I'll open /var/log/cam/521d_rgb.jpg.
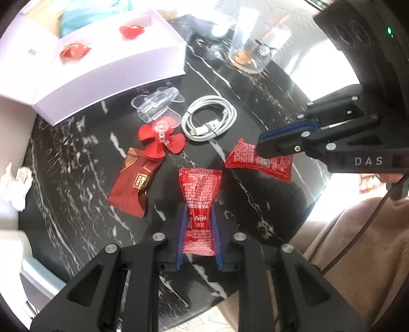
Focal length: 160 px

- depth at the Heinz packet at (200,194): 4.5 inches
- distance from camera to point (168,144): 7.1 inches
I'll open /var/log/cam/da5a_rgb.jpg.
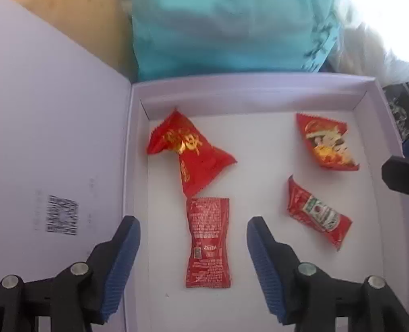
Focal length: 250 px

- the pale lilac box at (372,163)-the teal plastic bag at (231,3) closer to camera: the teal plastic bag
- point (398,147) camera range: 6.5 inches
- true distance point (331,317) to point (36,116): 5.6 inches
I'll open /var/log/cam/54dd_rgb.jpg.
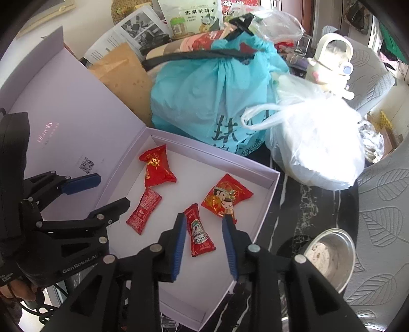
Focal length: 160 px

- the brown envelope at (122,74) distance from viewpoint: 7.1 inches
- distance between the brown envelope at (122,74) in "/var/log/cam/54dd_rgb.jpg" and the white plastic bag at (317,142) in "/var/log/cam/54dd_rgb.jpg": 11.0 inches
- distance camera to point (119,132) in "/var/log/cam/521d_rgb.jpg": 7.1 inches
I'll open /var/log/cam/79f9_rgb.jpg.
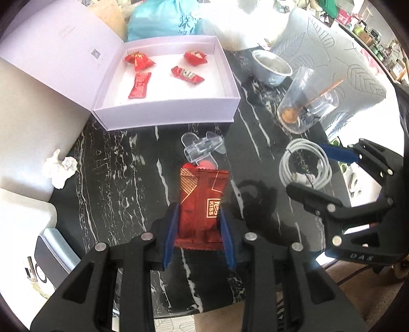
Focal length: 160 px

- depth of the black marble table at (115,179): 8.3 inches
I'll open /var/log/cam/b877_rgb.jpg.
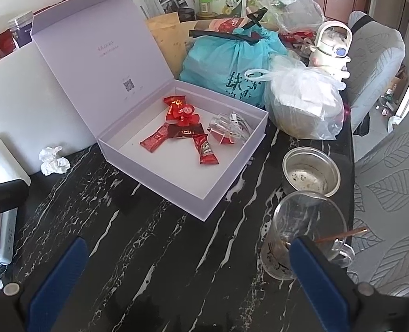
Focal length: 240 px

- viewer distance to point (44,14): 10.2 inches
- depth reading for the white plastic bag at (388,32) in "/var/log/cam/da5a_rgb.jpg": 5.9 inches
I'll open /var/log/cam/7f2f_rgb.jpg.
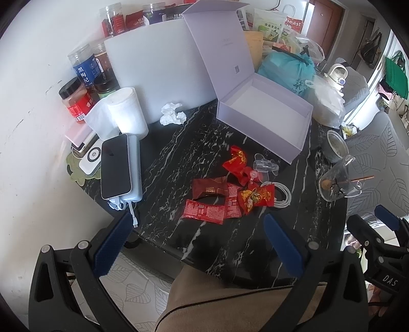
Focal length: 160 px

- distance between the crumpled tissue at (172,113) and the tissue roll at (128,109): 5.0 inches
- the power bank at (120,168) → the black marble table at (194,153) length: 6.7 inches
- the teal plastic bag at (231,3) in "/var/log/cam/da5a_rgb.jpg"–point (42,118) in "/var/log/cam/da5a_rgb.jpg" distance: 5.2 inches
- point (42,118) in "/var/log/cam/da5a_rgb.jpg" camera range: 4.0 inches
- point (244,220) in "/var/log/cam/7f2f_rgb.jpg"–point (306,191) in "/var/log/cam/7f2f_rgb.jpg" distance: 7.1 inches
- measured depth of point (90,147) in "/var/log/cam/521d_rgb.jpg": 6.6 inches
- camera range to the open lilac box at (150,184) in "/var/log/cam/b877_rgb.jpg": 15.2 inches
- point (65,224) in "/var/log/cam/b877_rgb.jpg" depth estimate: 13.8 inches
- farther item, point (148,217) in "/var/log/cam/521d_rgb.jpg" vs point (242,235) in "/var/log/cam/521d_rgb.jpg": point (148,217) in "/var/log/cam/521d_rgb.jpg"
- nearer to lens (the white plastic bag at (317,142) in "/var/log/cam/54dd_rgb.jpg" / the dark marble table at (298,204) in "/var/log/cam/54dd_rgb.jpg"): the white plastic bag
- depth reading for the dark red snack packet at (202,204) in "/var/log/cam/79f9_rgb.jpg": 4.5 inches
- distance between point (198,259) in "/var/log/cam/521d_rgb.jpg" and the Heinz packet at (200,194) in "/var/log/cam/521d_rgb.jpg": 3.7 inches
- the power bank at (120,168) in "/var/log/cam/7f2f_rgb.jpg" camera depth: 11.3 inches
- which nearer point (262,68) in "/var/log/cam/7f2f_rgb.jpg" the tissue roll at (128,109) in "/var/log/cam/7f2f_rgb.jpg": the tissue roll at (128,109) in "/var/log/cam/7f2f_rgb.jpg"
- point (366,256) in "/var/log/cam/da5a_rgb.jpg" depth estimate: 7.1 inches
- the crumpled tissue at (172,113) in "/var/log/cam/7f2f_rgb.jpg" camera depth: 14.8 inches
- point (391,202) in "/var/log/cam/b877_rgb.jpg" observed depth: 15.2 inches
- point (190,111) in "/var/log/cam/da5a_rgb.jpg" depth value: 8.7 inches
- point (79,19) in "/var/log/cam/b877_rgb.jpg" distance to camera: 13.1 inches
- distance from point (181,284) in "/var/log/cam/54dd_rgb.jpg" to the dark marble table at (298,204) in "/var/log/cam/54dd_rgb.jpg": 8.5 inches
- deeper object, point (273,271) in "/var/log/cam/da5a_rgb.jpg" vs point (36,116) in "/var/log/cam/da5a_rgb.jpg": point (36,116) in "/var/log/cam/da5a_rgb.jpg"
